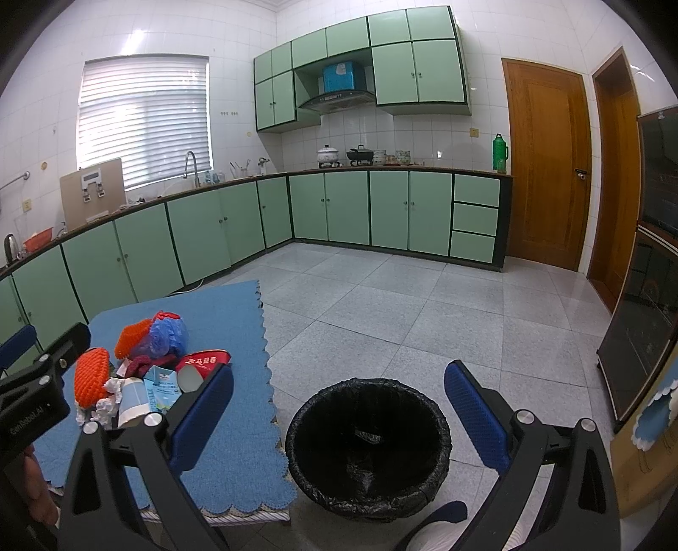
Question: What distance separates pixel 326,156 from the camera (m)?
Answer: 2.47

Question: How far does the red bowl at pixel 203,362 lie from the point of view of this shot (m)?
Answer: 0.36

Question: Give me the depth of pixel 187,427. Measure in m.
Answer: 0.07

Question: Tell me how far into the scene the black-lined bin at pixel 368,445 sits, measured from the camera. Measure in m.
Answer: 0.62

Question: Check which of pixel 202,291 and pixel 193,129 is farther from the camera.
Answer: pixel 193,129

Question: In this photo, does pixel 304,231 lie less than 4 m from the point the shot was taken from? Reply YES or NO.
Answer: YES

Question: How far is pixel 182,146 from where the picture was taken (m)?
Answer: 1.93

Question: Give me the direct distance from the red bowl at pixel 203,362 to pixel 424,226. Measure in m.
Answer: 2.04

